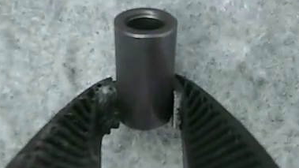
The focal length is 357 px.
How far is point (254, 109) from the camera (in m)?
0.145
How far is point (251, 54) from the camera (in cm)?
14.2
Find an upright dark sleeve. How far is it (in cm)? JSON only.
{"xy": [145, 62], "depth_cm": 10.8}
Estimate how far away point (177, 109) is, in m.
0.118
